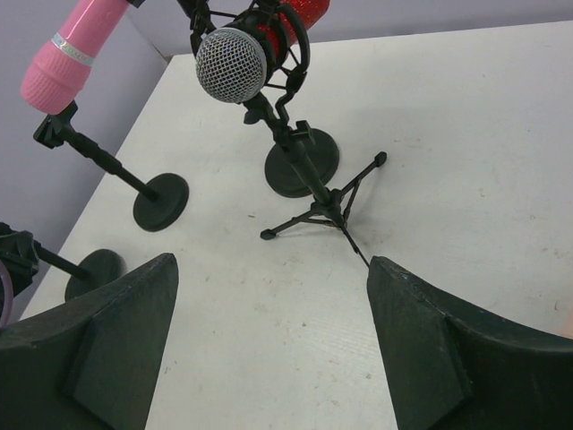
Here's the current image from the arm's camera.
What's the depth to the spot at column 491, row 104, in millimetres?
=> It's about 499 millimetres away.
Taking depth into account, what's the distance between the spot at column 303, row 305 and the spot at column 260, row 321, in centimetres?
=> Around 5.9 centimetres, point to point.
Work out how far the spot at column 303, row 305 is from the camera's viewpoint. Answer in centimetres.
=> Roughly 47.6 centimetres from the viewpoint.
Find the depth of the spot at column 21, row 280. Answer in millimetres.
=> Depth: 466 millimetres.
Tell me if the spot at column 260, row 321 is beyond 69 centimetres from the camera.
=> Nope
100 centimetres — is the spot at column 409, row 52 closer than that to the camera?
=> Yep
